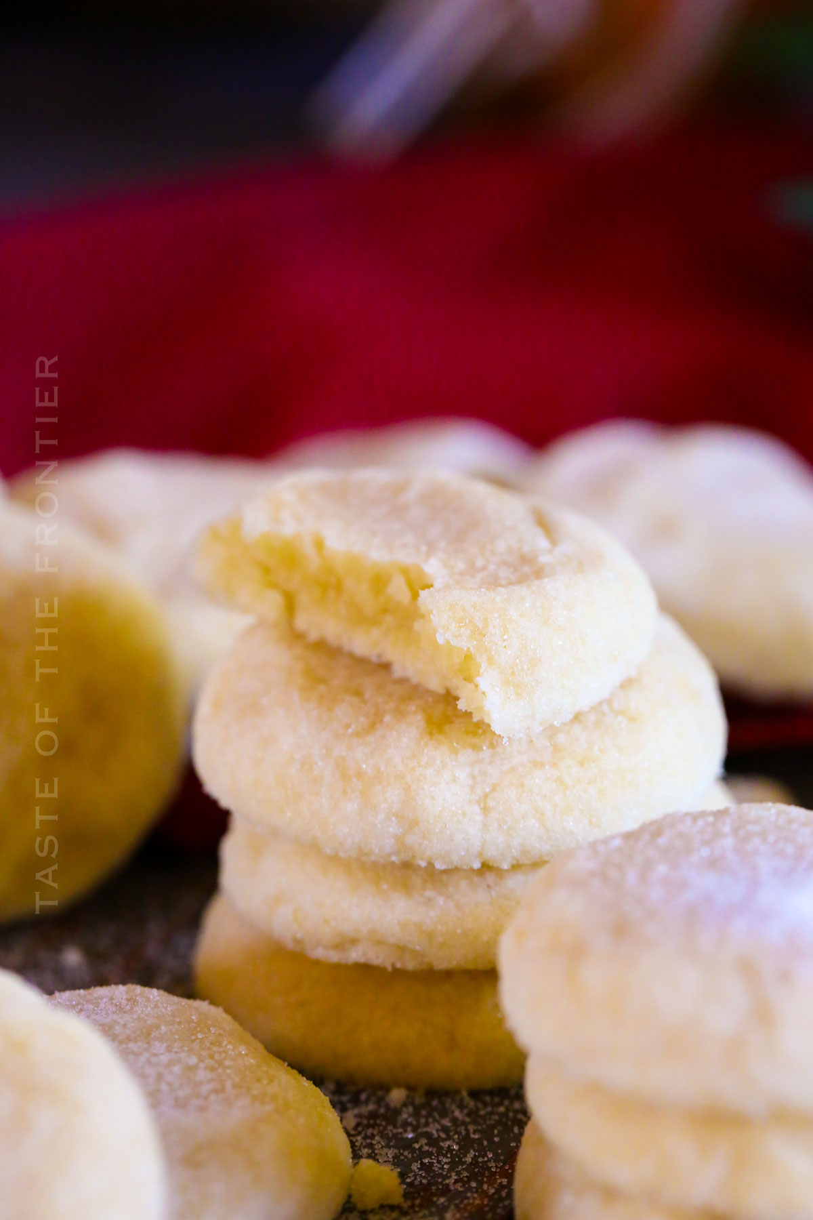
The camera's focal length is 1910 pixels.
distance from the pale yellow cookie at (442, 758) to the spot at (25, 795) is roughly 78 millimetres
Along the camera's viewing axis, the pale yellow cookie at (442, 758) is 214 millimetres out.
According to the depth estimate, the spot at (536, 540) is 227 millimetres from the camera.
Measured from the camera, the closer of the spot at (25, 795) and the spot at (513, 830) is the spot at (513, 830).
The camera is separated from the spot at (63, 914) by 281 millimetres.
